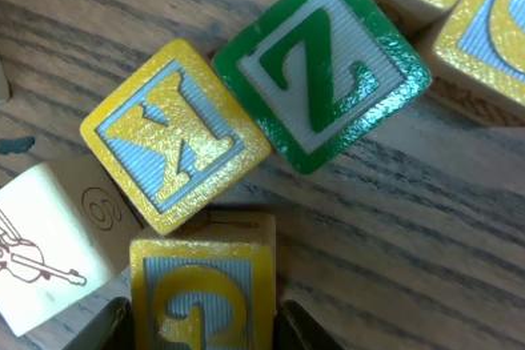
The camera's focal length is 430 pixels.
Q: Could you work out the full three-part move from my fingertips to the pale wooden block at <41, 238>?
A: Left by 0.035 m, then up by 0.017 m, then forward by 0.008 m
Q: Could you work out the full three-part move from my fingertips to the yellow-faced cube at <204, 266>?
A: Right by 0.001 m, then up by 0.016 m, then back by 0.001 m
